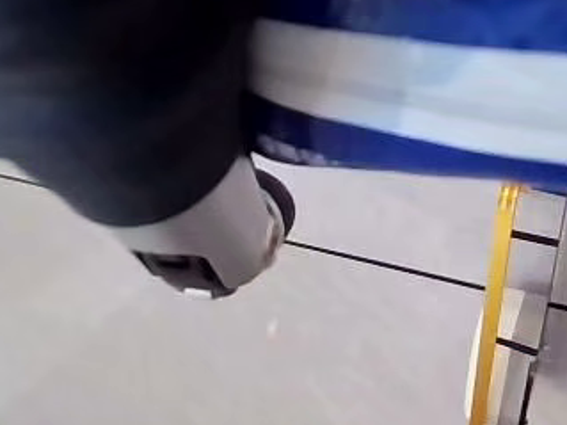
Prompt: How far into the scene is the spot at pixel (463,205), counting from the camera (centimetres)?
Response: 49.6 cm.

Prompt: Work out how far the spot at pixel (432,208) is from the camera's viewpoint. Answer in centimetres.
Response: 51.2 cm.

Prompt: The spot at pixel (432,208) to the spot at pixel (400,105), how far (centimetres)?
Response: 46.2 cm.

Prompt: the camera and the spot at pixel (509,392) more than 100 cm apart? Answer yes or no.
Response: No.

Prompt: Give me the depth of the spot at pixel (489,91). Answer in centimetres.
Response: 6.2 cm.

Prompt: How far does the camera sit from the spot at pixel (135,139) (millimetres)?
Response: 73 mm.

